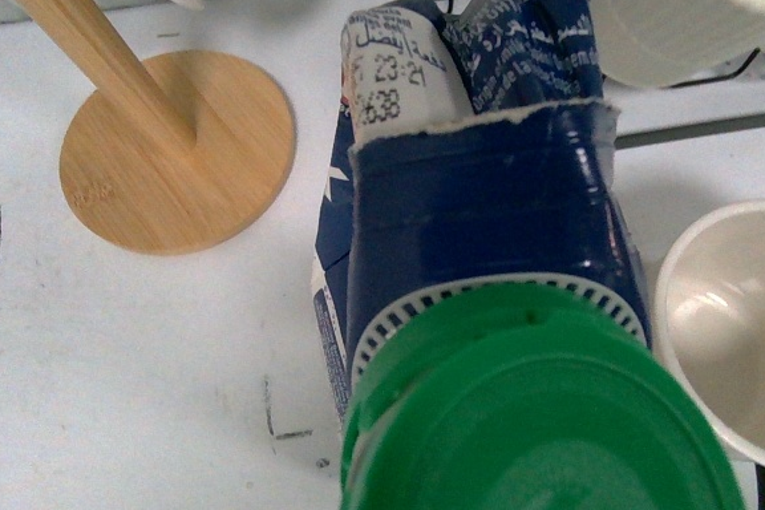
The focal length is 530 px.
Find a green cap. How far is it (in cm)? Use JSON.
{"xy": [518, 433], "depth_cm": 5.8}
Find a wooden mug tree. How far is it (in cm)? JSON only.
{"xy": [175, 154], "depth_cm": 27.4}
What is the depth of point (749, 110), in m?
0.30
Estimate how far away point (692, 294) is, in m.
0.25
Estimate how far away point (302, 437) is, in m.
0.24
